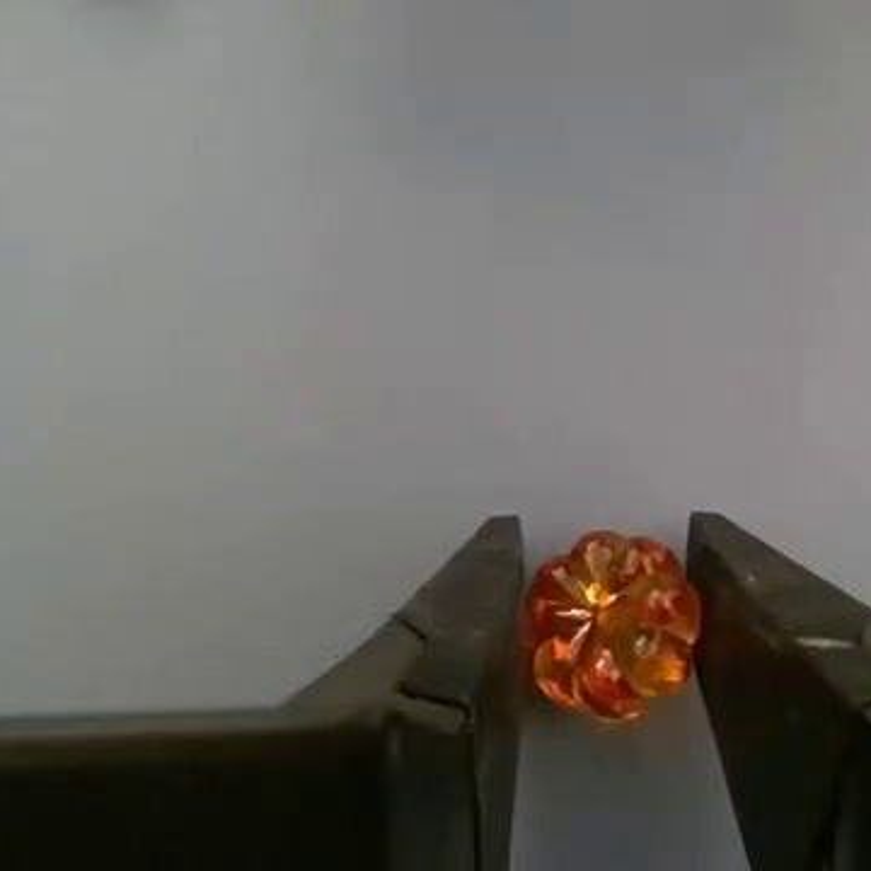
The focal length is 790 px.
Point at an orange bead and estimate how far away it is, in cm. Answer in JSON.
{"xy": [615, 615], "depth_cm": 8.9}
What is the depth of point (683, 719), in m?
0.104
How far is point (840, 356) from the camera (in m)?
0.122
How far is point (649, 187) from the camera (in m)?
0.130
